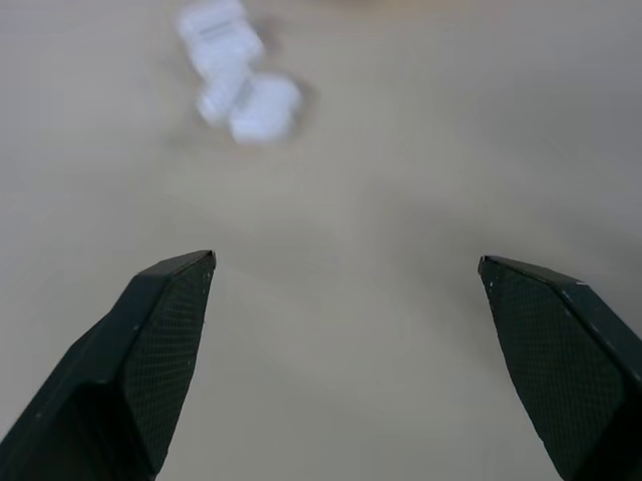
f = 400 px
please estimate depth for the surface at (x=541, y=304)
Approximately 7.6 centimeters.
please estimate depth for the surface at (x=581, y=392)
Approximately 6.4 centimeters.
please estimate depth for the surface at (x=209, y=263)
Approximately 10.0 centimeters.
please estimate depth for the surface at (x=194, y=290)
Approximately 8.7 centimeters.
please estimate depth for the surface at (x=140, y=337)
Approximately 6.2 centimeters.
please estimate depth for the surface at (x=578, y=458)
Approximately 6.5 centimeters.
